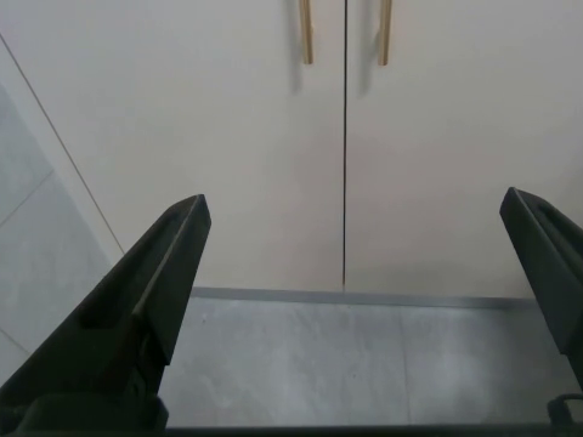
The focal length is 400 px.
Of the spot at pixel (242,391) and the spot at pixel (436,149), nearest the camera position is the spot at pixel (436,149).
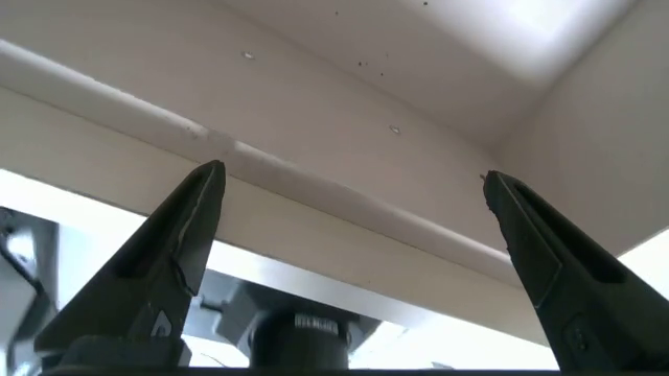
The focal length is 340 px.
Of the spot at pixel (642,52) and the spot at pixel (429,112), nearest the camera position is the spot at pixel (642,52).
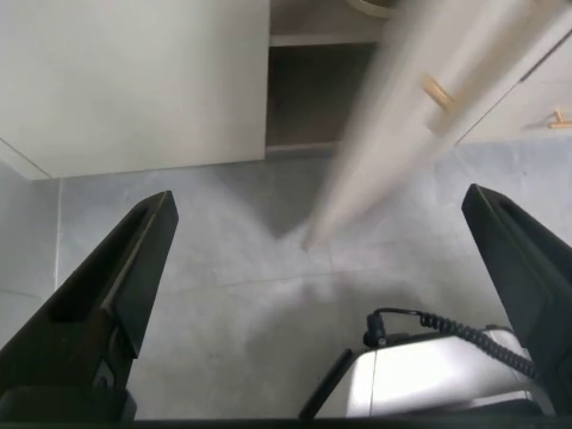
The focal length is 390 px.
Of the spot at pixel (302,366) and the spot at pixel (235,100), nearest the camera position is the spot at pixel (235,100).
